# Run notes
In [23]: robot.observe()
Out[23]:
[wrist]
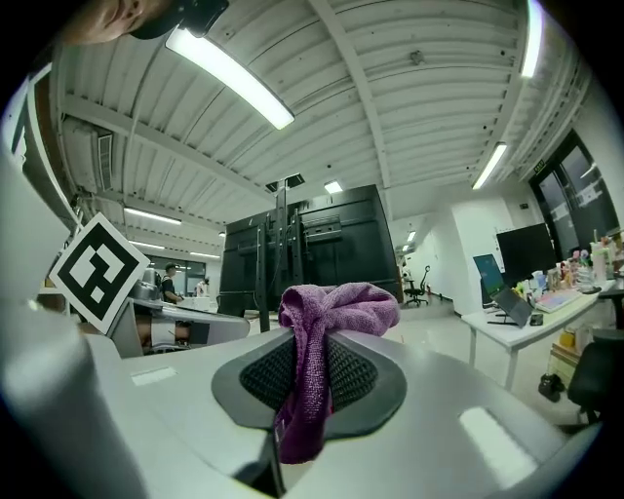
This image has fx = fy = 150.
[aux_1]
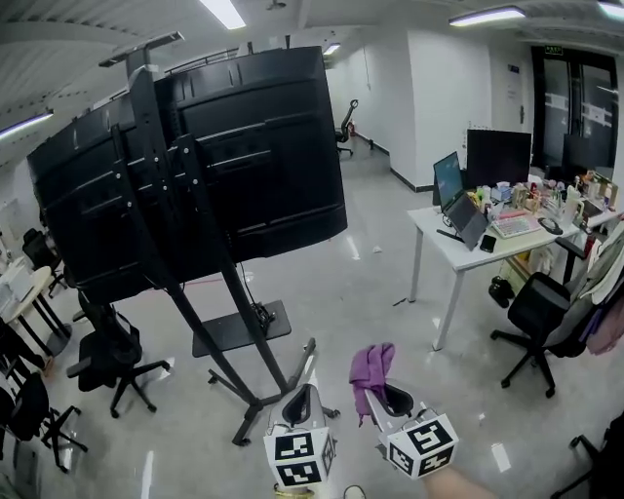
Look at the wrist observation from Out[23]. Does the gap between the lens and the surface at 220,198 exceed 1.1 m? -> Yes.
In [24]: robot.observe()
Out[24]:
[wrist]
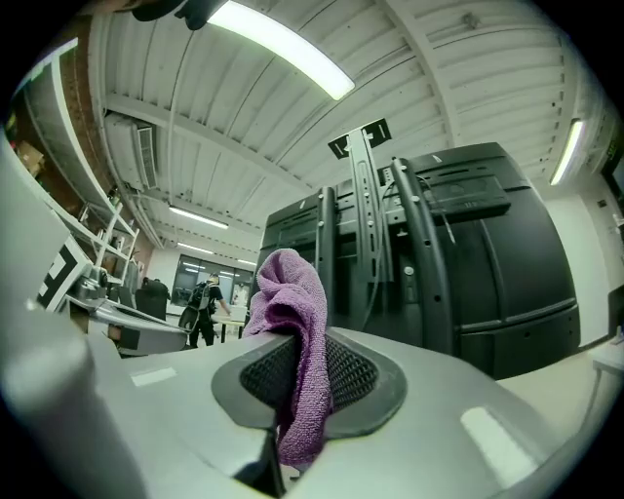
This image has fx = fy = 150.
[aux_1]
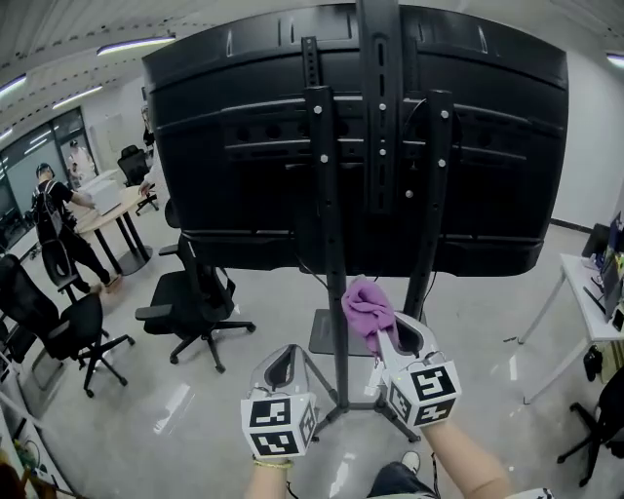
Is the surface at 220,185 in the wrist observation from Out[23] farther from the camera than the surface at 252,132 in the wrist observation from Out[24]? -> Yes.
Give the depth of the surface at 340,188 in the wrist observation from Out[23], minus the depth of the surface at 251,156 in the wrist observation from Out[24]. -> 0.48 m.
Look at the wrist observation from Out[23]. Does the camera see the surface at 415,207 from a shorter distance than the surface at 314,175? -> No.
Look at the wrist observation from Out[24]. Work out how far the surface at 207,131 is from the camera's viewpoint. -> 1.22 m.
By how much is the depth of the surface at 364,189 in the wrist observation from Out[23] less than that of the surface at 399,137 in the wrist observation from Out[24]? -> 0.46 m.
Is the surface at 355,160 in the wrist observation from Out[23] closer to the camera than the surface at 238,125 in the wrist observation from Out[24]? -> No.
